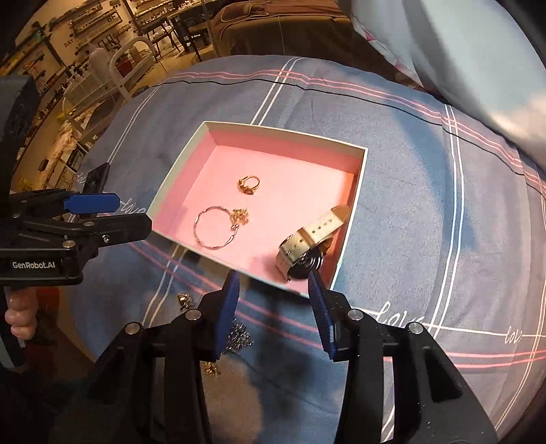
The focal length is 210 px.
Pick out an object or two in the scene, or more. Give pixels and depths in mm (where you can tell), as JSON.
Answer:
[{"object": "pink-lined box", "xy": [191, 170], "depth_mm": 247}, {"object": "gold ring", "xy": [248, 184]}, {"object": "cream-strapped watch", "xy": [309, 240], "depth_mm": 151}, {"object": "charm", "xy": [240, 216], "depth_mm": 231}]

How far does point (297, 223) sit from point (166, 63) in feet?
11.400

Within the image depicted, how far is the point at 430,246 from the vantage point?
183 mm

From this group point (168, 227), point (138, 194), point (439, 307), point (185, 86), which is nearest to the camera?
point (439, 307)

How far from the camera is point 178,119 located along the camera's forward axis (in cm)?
31.8

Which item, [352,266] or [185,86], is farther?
[185,86]

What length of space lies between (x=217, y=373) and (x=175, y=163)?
23.4cm

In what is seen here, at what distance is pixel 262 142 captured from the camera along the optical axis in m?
0.238

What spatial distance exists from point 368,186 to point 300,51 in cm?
94.1

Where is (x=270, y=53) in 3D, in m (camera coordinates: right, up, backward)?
(-0.011, 0.836, -0.800)

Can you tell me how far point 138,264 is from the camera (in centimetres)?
23.0

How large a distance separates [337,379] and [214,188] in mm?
255

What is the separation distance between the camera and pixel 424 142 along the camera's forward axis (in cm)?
22.3

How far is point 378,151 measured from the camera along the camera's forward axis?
23.1cm

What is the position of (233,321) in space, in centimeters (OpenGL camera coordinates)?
(-3.9, -10.2, -19.3)

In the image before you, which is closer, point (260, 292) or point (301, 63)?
point (260, 292)

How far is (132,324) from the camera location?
64mm

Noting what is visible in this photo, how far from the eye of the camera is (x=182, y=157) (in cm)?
22.3
